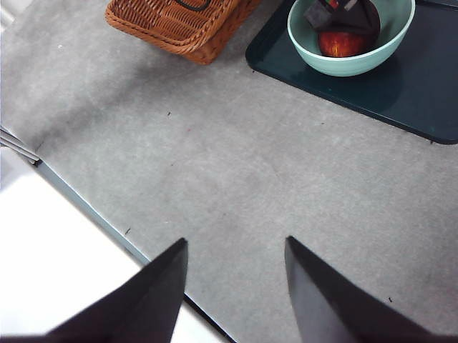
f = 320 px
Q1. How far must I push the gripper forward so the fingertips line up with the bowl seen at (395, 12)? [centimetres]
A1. 26.1

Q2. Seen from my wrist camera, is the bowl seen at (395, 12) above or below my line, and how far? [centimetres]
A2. up 10.3

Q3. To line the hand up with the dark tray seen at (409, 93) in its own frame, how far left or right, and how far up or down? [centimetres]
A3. right 17.6 / up 2.7

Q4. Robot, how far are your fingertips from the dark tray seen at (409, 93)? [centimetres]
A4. 29.0

